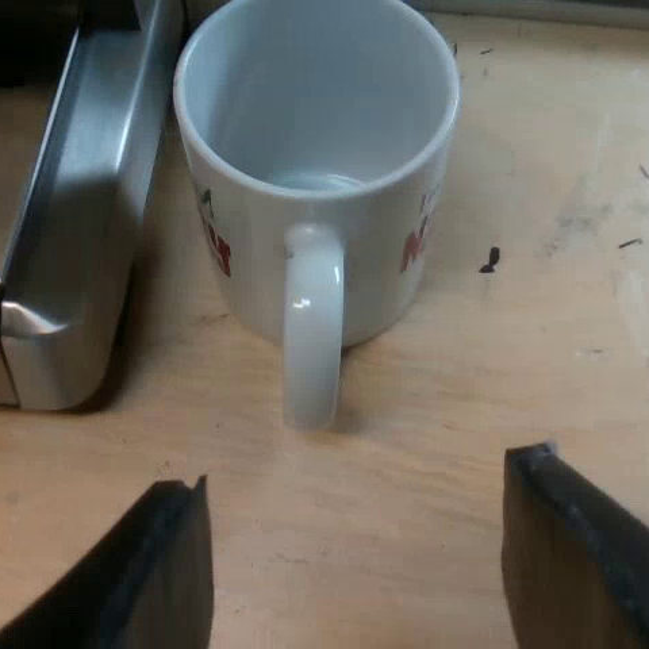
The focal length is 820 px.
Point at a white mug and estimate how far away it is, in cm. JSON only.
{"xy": [317, 135], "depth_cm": 30.4}
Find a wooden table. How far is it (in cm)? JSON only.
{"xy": [614, 271], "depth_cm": 32.4}
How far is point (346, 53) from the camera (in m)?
0.269
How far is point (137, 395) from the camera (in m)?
0.297
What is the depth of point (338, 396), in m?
0.298
